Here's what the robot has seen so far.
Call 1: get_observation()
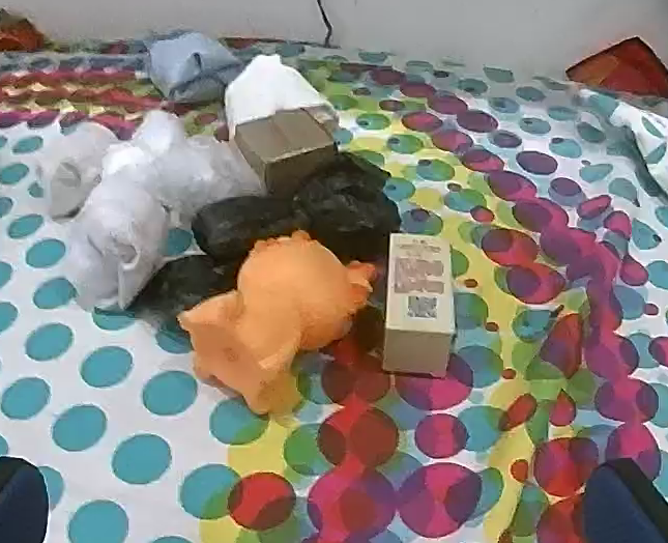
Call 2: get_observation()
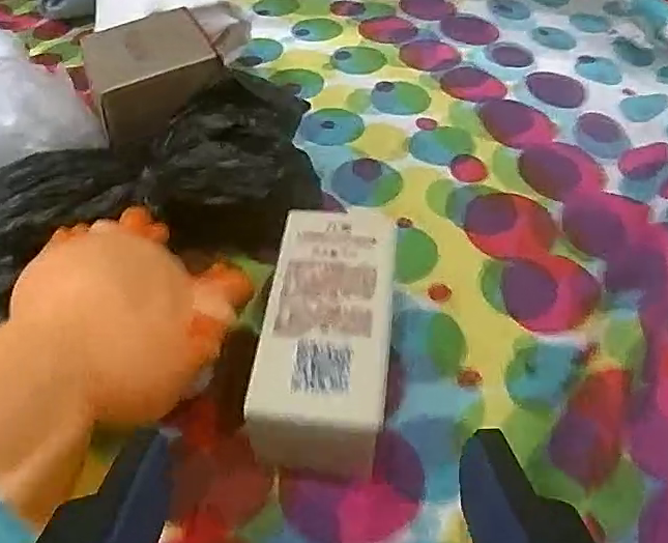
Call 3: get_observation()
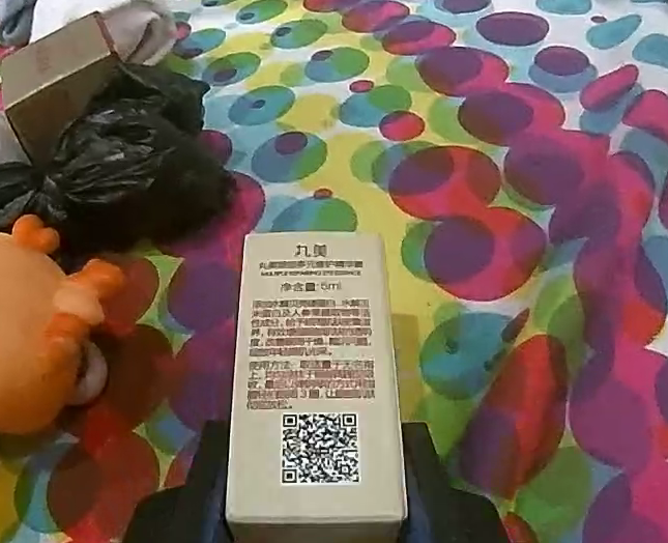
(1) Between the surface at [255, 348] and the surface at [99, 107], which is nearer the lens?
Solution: the surface at [255, 348]
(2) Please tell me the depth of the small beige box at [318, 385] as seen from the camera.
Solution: 10.9 centimetres
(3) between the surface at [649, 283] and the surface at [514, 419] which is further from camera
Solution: the surface at [649, 283]
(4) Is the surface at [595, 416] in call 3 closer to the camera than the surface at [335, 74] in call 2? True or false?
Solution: true
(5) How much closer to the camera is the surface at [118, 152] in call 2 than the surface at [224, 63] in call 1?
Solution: 24.5 centimetres
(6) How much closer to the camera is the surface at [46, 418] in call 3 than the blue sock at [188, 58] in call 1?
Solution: 28.1 centimetres
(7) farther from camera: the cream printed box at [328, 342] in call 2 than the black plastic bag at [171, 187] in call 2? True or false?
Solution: false
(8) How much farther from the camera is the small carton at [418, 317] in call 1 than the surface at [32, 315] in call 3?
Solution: 13.3 centimetres
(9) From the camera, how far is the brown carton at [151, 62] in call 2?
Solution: 19.3 centimetres
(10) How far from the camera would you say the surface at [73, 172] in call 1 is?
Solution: 34.1 centimetres
